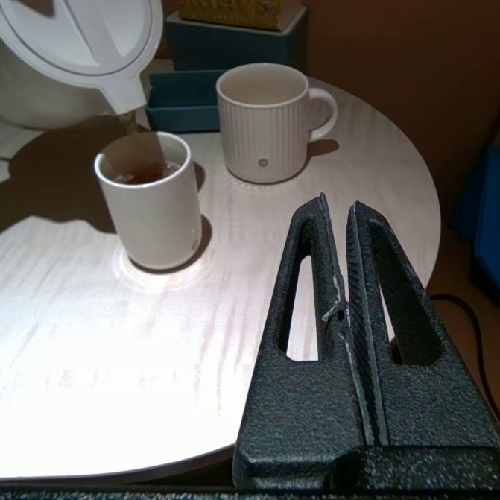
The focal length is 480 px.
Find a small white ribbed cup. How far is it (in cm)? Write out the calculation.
Location: (261, 138)
Edge pixels: (221, 127), (337, 115)
Size in pixels = √((337 − 221)² + (127 − 115)²) = 117 px
Real size ≈ 12.2 cm
Distance from the camera = focal length × real size ÷ size in pixels = 480 × 12.2 ÷ 117 = 50.1 cm
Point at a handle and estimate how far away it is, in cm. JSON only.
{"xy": [331, 122], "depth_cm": 50.3}
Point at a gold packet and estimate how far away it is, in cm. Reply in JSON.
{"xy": [232, 1], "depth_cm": 56.1}
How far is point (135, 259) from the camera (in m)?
0.406
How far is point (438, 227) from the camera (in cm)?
43.2
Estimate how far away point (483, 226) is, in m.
0.721
